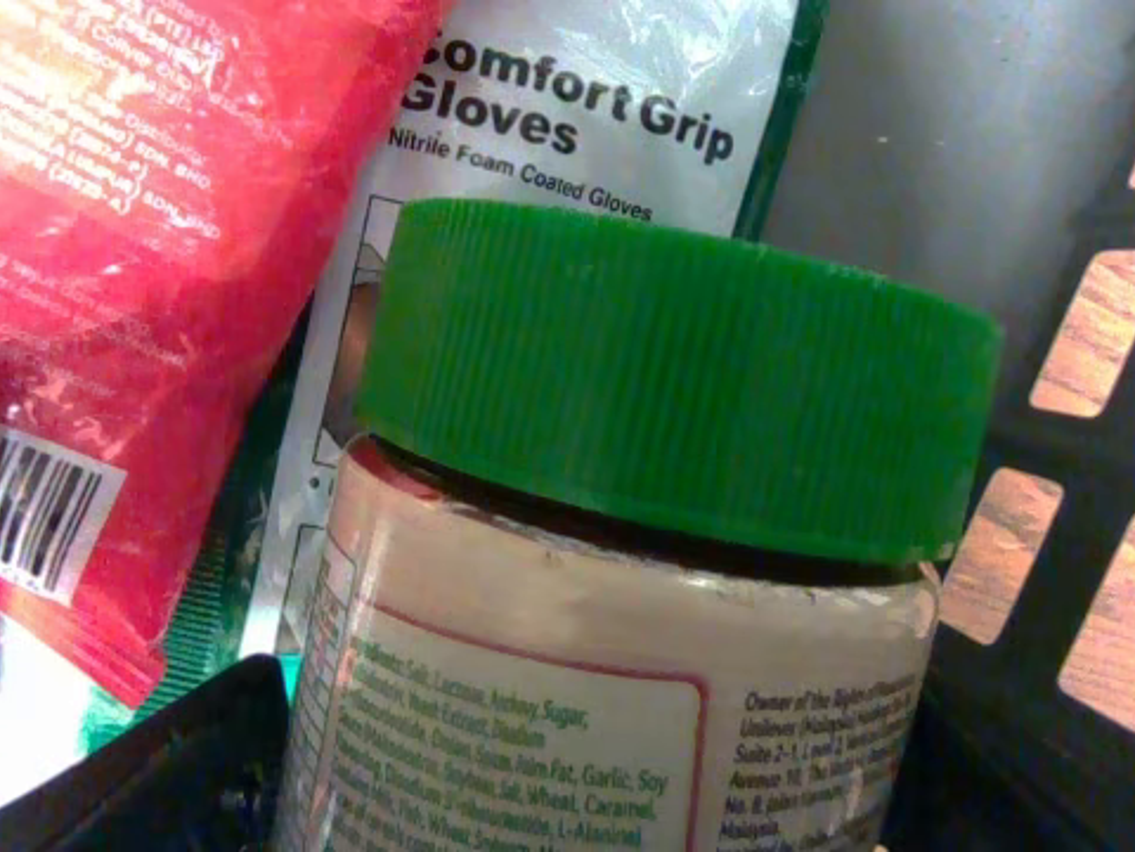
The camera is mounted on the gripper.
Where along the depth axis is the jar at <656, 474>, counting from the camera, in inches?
2 inches.

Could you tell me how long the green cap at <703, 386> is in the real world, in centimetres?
6 centimetres.

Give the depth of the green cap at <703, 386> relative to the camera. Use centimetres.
6 centimetres.

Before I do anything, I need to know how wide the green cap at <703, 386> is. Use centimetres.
2 centimetres.

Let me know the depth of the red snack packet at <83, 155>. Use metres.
0.08 metres.

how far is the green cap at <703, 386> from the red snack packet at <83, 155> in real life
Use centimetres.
7 centimetres.

